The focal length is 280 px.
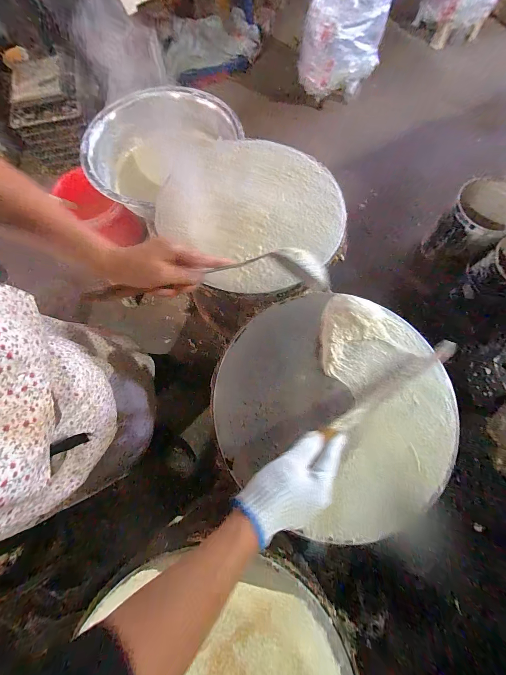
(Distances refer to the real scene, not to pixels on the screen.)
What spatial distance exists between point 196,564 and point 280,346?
0.325 metres

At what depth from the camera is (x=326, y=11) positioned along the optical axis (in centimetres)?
154.1

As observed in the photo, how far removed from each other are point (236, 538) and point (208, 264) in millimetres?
391

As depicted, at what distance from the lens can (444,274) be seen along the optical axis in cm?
145.5

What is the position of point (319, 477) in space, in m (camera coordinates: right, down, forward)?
(0.082, 0.172, 0.340)

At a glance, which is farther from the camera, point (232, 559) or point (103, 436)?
point (103, 436)

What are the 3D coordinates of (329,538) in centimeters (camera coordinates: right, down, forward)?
(11.2, 29.3, 40.1)

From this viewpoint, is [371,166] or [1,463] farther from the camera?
[371,166]

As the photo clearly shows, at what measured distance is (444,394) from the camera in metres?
0.457

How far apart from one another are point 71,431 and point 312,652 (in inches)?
17.49

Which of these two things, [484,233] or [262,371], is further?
[484,233]

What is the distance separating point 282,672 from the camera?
359 millimetres

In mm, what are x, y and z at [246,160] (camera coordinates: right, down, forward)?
(-14, -394, 612)

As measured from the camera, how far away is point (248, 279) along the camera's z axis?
0.531m

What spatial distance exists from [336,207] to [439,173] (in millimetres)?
1409

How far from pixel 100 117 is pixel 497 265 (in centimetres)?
171.5

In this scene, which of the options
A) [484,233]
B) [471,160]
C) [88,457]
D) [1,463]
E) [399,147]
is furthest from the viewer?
[399,147]

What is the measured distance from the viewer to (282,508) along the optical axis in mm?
310

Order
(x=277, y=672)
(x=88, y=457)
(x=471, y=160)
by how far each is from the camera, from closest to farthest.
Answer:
(x=277, y=672) → (x=88, y=457) → (x=471, y=160)

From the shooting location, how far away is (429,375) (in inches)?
18.21

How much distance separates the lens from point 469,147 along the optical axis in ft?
4.856

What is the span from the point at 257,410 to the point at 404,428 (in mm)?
233

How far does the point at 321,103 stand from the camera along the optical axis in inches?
81.14
